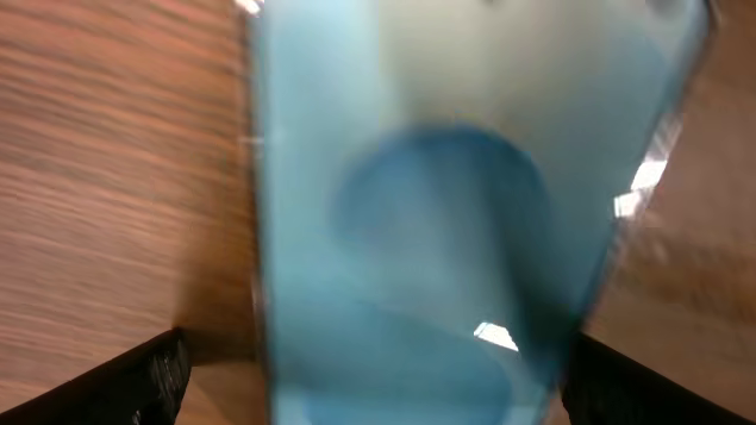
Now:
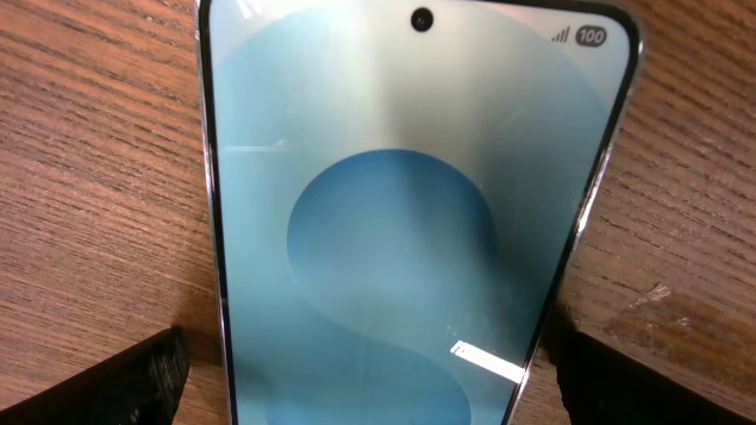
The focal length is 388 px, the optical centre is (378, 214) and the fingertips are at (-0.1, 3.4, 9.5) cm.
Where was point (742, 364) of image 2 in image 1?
[728, 290]
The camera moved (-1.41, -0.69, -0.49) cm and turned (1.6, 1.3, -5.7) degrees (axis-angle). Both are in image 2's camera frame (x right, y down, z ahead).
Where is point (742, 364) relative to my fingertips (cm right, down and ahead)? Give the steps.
Match in image 1: (728, 290)
Lens distortion: small
With the camera's turn undone = (728, 290) rotated by (-1.6, -1.3, 5.7) degrees = (705, 333)
Disparity in x = 705 - 742 = -37 px
Pixels from centre = 705 - 378 = 327 px
Depth = (focal length * move right - pixels from centre * move ahead) / disparity = (388 * (-1.41) - 327 * (-0.49)) / (-37) = (-547.08 - (-160.23)) / (-37) = -386.85 / (-37) = 10.5 cm
Right of the camera ~ 10.0 cm
Down from the camera ~ 4.1 cm
From the fingertips = (right, down, depth) - fingertips = (10.0, 4.1, 10.5) - (-0.1, 3.4, 9.5) = (10.1, 0.7, 1.0) cm
Between the fingers? no
